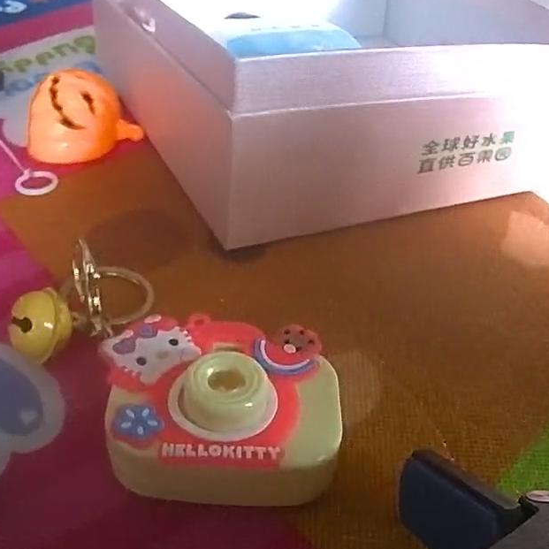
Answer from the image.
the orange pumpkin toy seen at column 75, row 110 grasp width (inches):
1.7
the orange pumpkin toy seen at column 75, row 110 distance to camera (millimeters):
266
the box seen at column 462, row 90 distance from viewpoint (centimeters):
21.3
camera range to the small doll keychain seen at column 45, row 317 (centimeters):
17.7
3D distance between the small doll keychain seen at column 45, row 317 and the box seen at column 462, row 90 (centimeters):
16.1
